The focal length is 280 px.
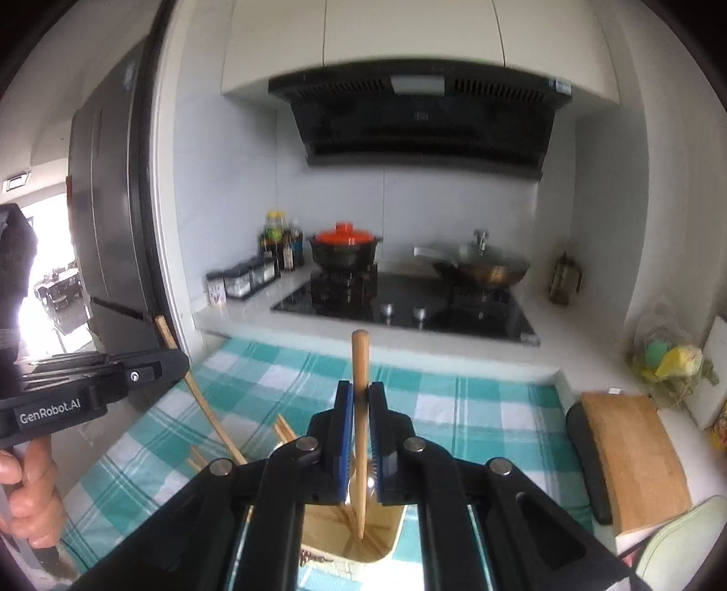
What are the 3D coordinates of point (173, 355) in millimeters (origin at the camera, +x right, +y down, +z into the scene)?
(-111, 24, 139)

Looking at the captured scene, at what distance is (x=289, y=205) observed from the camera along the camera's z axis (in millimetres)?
1145

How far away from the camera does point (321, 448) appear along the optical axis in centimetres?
7.8

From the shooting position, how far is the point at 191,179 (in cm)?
66.1

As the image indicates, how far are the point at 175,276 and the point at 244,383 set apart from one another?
39.7 centimetres

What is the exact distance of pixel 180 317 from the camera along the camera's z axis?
0.726 metres

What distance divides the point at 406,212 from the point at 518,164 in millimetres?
480

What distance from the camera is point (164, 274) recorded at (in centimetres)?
66.0

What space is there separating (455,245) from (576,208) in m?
0.594

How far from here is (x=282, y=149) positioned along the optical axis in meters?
1.045

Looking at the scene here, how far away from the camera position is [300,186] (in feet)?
3.610

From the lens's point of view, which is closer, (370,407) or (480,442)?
(370,407)

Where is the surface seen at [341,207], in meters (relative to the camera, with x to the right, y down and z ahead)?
(-0.075, -0.445, 1.098)

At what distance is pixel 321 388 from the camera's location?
577 millimetres

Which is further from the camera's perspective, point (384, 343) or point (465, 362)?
point (384, 343)

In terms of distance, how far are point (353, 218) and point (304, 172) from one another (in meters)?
0.301

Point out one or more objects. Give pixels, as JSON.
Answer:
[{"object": "dark fridge", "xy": [113, 227]}, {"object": "wooden cutting board", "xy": [635, 459]}]

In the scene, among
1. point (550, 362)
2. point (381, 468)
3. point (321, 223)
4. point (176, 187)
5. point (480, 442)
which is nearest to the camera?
point (381, 468)
